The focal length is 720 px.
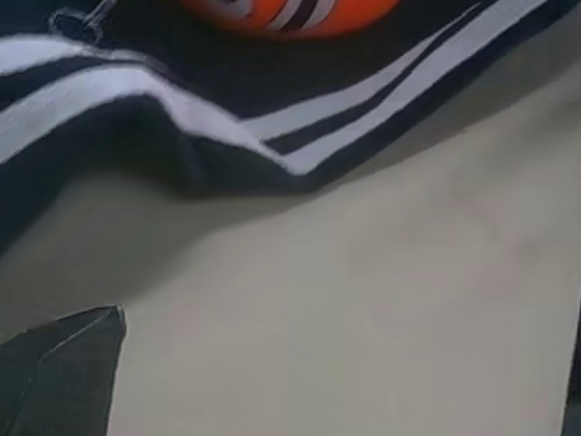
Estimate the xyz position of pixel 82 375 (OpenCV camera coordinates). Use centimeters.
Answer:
(-2.5, 1.9, 8.5)

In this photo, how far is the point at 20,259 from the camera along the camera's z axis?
0.682ft

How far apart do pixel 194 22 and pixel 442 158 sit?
100 mm

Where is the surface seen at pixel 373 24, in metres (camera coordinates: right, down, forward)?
(0.030, -0.070, 0.267)

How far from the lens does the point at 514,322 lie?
0.216 m

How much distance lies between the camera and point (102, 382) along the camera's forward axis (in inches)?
3.66

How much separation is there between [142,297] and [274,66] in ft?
0.320

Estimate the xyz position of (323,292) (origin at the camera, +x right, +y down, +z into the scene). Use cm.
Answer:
(1.0, 2.3, 21.5)

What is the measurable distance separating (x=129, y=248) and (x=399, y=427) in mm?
95

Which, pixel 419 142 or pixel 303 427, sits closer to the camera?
pixel 303 427

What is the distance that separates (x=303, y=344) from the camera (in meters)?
0.203

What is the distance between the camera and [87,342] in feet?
0.288

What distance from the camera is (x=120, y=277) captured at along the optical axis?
209 millimetres

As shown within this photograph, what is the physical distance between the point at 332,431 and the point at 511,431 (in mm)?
51

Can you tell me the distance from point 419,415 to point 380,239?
0.060m

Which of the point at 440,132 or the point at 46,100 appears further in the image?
the point at 440,132

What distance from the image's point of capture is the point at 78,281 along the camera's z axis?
206 mm

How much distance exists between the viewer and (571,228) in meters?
0.241

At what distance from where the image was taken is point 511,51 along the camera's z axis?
0.289 metres

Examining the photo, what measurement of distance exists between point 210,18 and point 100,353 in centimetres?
18.5
